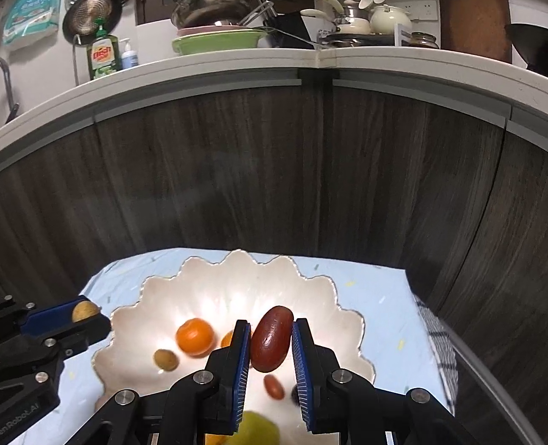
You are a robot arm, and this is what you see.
Query: Of the checked towel at [442, 348] and the oblong dark red fruit at [272, 344], which has the smaller depth?
a. the oblong dark red fruit
b. the checked towel
Result: a
Query: How much distance separates the camera from the surface at [96, 219]?
a. 0.427 metres
b. 0.184 metres
c. 0.281 metres
Result: a
Query: Could you estimate how far the surface at [304, 332] is from the camera?
a. 0.180 metres
b. 0.317 metres
c. 0.102 metres
d. 0.058 metres
Result: c
Query: Determine the distance from the checked towel at [442, 348] to the oblong dark red fruit at [272, 344].
a. 0.628 metres
b. 0.286 metres
Result: b
Query: What depth would a depth sensor at the camera report for the surface at [401, 76]?
a. 0.685 metres
b. 0.462 metres
c. 1.017 metres
d. 0.311 metres
Result: d
Query: Which is at a greater distance from the camera, the surface at [399, 222] or the surface at [308, 179]?
a. the surface at [308, 179]
b. the surface at [399, 222]
Result: a
Query: depth of the surface at [459, 328]
a. 0.306 metres
b. 0.168 metres
Result: a
Query: depth from camera for the surface at [407, 167]
a. 0.660 metres
b. 0.362 metres
Result: b
